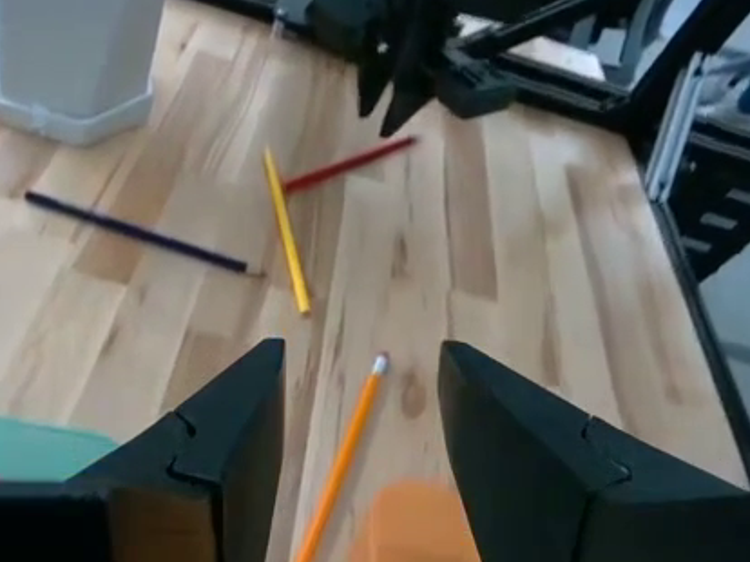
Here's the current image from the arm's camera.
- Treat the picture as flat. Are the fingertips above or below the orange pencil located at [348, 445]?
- Above.
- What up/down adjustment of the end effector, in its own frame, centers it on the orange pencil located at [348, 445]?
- Down by 161mm.
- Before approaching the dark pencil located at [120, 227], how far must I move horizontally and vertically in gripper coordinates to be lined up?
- Left by 150mm; down by 57mm.
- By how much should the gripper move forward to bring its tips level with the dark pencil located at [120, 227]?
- 296mm.
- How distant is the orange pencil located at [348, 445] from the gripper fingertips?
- 253mm.
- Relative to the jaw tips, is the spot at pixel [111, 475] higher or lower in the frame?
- Lower.
